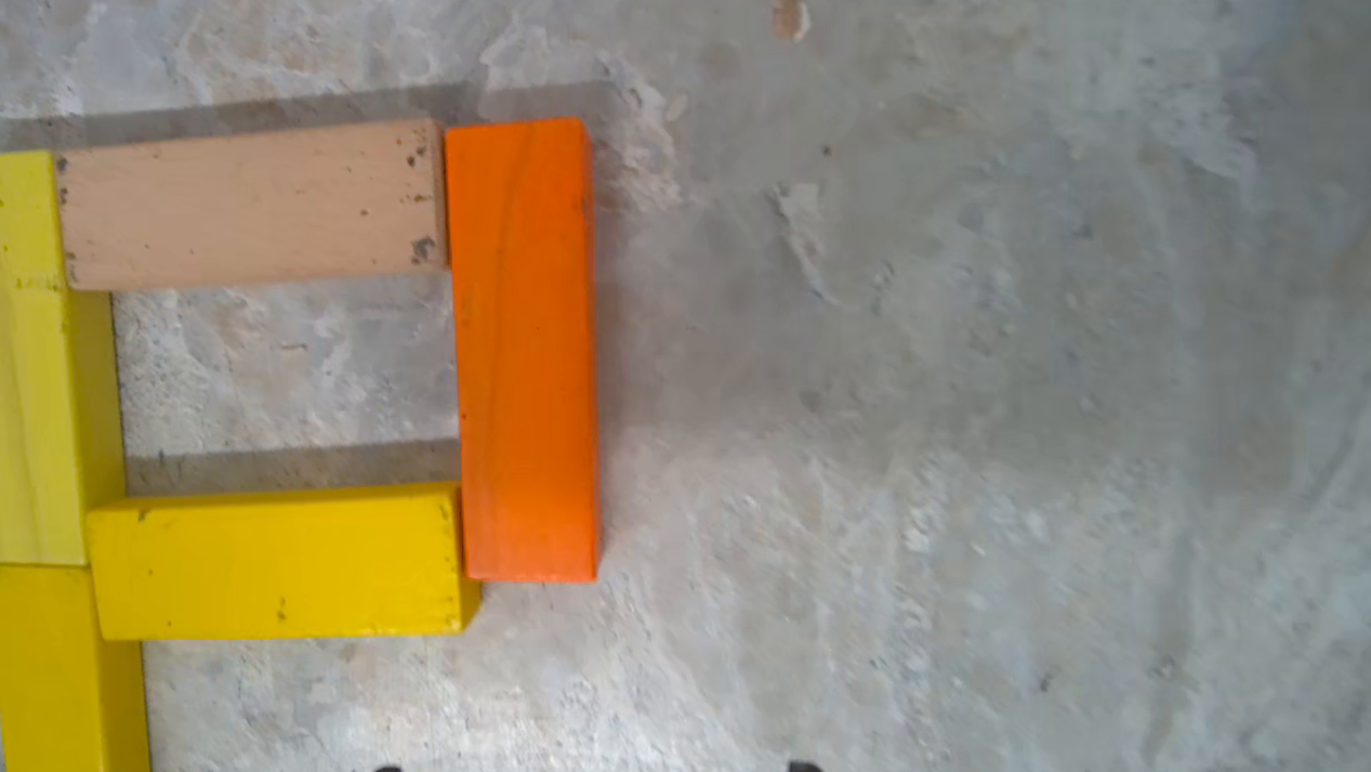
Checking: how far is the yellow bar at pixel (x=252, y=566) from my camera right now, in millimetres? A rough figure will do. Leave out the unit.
169

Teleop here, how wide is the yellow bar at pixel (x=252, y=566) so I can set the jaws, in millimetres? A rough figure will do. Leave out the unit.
31

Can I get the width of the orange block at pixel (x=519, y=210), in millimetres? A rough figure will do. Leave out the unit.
29

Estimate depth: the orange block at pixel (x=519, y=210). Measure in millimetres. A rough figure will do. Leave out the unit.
150

